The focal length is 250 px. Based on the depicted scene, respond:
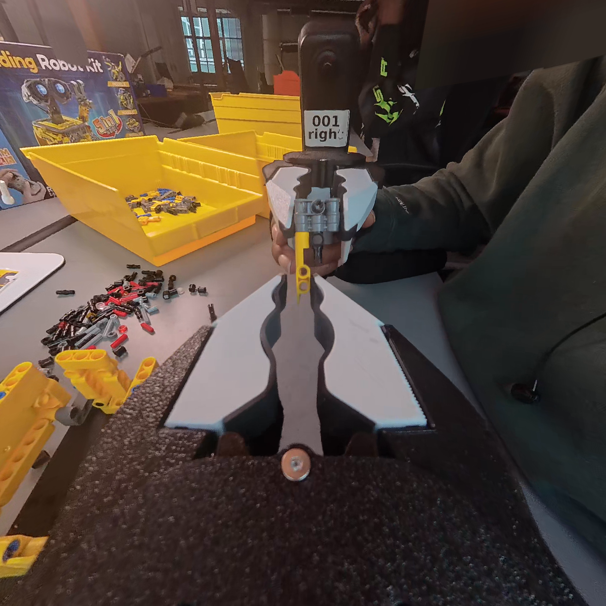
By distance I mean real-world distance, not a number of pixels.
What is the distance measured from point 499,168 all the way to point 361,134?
0.886 metres

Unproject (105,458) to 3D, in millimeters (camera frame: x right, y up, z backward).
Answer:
(-44, -34, -56)

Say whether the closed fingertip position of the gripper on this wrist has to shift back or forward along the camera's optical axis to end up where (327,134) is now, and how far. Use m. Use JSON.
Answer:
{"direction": "forward", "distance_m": 0.081}

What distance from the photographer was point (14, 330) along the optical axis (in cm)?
24.7

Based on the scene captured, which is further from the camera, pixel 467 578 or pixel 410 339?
pixel 410 339

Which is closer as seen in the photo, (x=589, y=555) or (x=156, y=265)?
(x=589, y=555)

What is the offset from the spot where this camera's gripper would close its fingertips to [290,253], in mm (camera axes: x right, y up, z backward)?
(-10, 28, -65)

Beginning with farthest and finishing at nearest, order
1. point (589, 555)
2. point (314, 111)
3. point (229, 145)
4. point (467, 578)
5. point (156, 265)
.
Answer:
point (229, 145) → point (156, 265) → point (314, 111) → point (589, 555) → point (467, 578)

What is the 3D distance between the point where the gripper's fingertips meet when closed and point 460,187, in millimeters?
315

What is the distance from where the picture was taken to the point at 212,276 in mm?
330

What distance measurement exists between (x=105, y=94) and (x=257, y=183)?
41.2 cm

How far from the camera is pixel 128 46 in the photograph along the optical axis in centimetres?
306.3

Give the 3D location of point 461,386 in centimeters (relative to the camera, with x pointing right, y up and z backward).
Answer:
(13.9, -7.3, -22.2)

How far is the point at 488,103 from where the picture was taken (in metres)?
0.802

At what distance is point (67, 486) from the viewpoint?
13.6 cm

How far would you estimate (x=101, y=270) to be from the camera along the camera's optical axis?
12.98 inches

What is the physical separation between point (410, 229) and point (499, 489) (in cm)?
32.8

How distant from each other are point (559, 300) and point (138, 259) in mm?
445

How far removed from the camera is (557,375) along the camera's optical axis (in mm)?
158

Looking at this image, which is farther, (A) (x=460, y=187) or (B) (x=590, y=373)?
(A) (x=460, y=187)

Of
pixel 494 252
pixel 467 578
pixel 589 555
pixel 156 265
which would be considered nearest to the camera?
pixel 467 578

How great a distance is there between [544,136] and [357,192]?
0.246m

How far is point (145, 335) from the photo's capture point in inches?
9.87

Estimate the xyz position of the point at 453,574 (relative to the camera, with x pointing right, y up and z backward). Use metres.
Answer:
(0.023, -0.042, -0.039)

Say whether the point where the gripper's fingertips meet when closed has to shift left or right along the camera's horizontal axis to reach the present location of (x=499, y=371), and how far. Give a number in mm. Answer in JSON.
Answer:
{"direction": "right", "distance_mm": 153}

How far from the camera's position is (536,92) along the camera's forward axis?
0.244 meters
